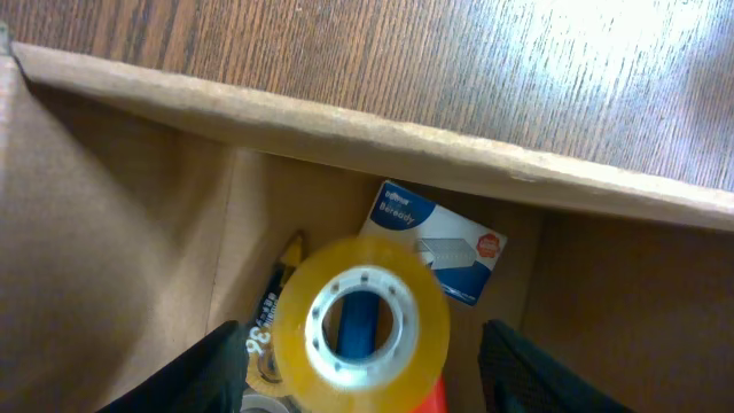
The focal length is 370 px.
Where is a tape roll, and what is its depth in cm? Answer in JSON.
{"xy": [379, 383], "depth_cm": 11.1}
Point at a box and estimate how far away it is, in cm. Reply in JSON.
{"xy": [457, 246], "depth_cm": 13.6}
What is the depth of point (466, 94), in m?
0.151
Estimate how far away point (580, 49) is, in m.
0.152
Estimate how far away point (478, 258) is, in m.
0.137
